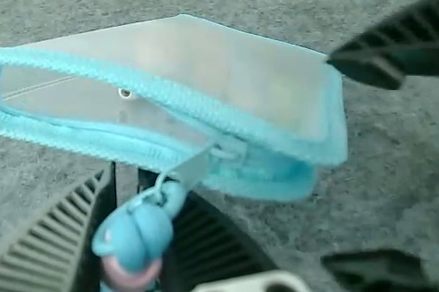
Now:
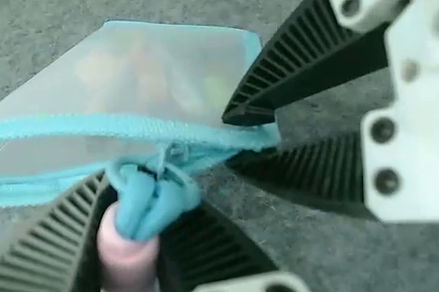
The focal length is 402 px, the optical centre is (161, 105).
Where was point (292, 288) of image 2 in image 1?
on the gripper
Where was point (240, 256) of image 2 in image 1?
on the gripper
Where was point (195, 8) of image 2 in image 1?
[272, 16]
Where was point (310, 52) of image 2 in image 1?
moved
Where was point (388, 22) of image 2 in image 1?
out of view
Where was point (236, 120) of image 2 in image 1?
moved
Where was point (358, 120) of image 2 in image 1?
out of view
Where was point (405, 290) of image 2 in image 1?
out of view
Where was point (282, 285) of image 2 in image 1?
on the gripper
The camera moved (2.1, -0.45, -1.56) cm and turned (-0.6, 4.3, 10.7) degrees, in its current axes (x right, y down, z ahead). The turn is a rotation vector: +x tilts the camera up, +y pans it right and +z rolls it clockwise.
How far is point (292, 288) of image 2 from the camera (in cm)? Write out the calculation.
Match in image 1: it moves with the camera, so can't triangulate
Depth ~ 7.0 cm
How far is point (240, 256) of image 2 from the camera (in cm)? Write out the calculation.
Match in image 1: it moves with the camera, so can't triangulate
Depth ~ 8.3 cm
